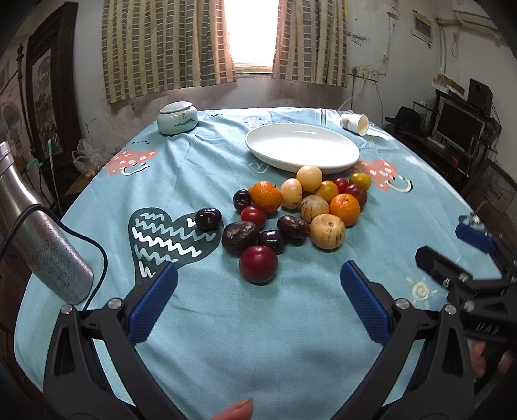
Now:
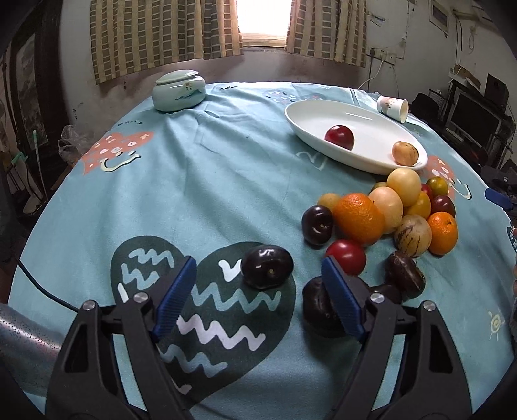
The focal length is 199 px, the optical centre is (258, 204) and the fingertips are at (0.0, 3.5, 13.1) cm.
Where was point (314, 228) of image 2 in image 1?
[237, 201]
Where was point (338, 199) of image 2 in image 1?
[254, 185]
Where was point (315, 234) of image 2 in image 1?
[239, 205]
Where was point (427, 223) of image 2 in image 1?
[322, 200]
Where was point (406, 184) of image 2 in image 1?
[306, 175]
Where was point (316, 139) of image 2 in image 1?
[259, 153]
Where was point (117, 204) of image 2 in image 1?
[134, 192]
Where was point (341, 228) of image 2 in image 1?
[253, 201]
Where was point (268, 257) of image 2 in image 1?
[207, 211]
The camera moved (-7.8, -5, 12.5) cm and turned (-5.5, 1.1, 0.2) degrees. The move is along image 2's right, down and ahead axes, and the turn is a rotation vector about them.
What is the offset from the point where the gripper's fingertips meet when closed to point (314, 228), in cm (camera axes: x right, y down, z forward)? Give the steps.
In image 1: (237, 201)
Lens distortion: small
Without the rotation = (237, 201) rotated by (5.5, -1.1, -0.2) degrees = (233, 182)
Parallax in x = 233 − 314 = -81 px
Pixels from centre = 233 − 258 = -25 px
Depth = (focal length × move right − pixels from centre × move ahead) / parallax = (199 × (-7.8) − (-25) × 12.5) / (-81) = (-1552.2 − (-312.5)) / (-81) = -1239.7 / (-81) = 15.3 cm
Right of the camera = (x − centre x) × depth / focal length = (314 − 258) × 15.3 / 199 = 4.3 cm
Down from the camera = (y − centre y) × depth / focal length = (228 − 204) × 15.3 / 199 = 1.8 cm
From the fingertips = (right, down, depth) − fingertips = (4.3, 1.8, 15.3) − (0.0, 3.5, 13.1) = (4.3, -1.7, 2.2) cm
Between the fingers? no
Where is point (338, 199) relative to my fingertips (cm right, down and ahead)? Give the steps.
In image 1: (254, 185)
Lens distortion: small
Without the rotation = (254, 185) rotated by (5.5, -1.1, -0.2) degrees = (250, 165)
Parallax in x = 250 − 338 = -88 px
Pixels from centre = 250 − 258 = -8 px
Depth = (focal length × move right − pixels from centre × move ahead) / parallax = (199 × (-7.8) − (-8) × 12.5) / (-88) = (-1552.2 − (-100)) / (-88) = -1452.2 / (-88) = 16.5 cm
Right of the camera ≈ 7.0 cm
Down from the camera ≈ -0.4 cm
From the fingertips = (right, down, depth) − fingertips = (7.0, -0.4, 16.5) − (0.0, 3.5, 13.1) = (7.0, -3.9, 3.4) cm
Between the fingers? no
